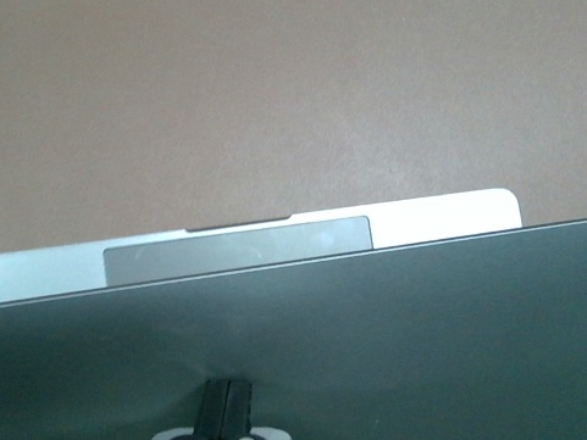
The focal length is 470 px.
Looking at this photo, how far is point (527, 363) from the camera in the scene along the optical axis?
17.0 centimetres

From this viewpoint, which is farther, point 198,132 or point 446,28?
point 446,28

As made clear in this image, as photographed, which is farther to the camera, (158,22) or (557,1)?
(557,1)

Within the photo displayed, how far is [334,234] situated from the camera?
24.8 cm

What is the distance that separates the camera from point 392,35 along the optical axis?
0.886ft

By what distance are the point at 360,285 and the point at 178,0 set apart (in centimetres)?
18.9

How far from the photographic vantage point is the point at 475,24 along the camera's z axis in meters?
0.279

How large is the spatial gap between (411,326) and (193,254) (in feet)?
0.383

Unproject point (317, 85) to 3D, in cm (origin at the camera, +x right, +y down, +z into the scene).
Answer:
(1.3, -7.3, 26.0)

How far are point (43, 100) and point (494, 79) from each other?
246 millimetres

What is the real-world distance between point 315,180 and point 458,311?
4.47 inches

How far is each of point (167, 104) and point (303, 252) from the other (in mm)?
105

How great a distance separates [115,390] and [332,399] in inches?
2.92

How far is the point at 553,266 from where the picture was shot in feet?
0.536

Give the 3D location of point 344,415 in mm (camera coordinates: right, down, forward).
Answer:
(18, 68, 165)

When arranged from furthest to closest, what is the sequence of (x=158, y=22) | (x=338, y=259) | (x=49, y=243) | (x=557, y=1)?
(x=557, y=1) → (x=158, y=22) → (x=49, y=243) → (x=338, y=259)

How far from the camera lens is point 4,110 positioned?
0.230 m

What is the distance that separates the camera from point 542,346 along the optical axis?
0.555ft

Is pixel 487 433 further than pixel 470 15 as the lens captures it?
No

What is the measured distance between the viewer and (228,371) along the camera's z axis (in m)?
0.157

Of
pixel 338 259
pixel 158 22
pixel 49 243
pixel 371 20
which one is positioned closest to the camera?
pixel 338 259

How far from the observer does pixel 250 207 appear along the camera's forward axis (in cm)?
24.6

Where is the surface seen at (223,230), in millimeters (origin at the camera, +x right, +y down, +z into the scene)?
(-36, 6, 238)
